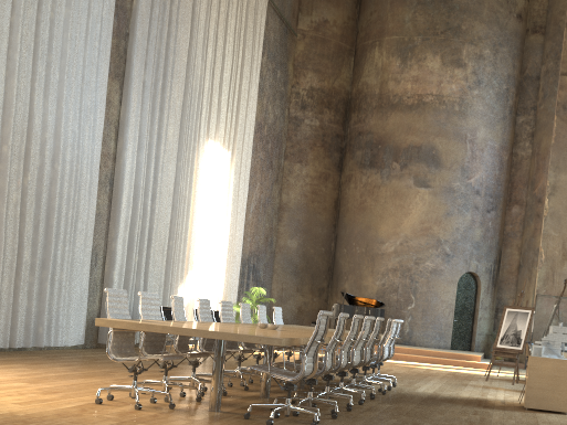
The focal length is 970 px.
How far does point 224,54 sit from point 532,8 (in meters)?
11.6

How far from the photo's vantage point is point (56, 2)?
14.6 metres

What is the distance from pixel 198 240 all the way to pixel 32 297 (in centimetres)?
715

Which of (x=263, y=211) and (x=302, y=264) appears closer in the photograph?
(x=263, y=211)

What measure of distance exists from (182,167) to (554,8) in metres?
14.1

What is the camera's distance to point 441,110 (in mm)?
27629

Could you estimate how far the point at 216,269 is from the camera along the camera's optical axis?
22.5 m

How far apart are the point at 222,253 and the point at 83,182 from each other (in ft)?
25.1

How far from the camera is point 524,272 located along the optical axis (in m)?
28.0

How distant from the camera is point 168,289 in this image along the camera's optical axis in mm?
19465

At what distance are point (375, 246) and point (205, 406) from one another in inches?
746

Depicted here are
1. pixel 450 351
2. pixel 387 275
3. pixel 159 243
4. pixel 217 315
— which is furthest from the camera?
pixel 387 275

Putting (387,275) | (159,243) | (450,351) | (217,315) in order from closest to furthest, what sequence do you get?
(159,243)
(217,315)
(450,351)
(387,275)

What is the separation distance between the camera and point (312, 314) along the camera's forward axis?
28909mm

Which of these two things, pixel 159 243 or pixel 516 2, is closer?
pixel 159 243

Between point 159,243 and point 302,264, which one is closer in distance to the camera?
point 159,243

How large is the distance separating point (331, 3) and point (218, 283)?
10691 mm

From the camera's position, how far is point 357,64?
97.4ft

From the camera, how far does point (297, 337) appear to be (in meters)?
8.68

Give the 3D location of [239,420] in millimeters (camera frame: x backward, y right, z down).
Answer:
(-8339, -392, 1793)

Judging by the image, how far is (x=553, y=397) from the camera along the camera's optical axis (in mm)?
12311

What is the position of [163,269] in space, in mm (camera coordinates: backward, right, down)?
(-19218, -2326, 1134)

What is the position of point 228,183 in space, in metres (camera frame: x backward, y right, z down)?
(-23.08, -1.26, -0.63)
